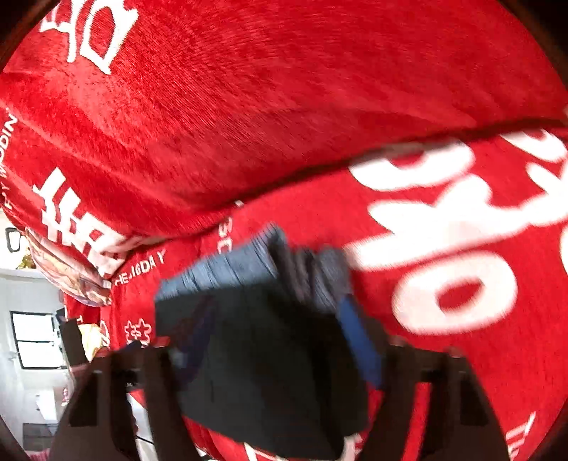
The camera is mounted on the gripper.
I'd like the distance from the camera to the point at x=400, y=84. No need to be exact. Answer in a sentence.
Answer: From the lens, the point at x=400, y=84 is about 94 mm away.
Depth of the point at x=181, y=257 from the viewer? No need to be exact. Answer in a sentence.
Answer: As far as I can tell, the point at x=181, y=257 is 368 mm from the camera.
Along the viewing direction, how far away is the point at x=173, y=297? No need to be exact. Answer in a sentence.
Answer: The range from the camera to the point at x=173, y=297 is 230 mm.
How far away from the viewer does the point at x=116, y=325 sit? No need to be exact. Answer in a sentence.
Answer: The point at x=116, y=325 appears at a camera distance of 470 mm.
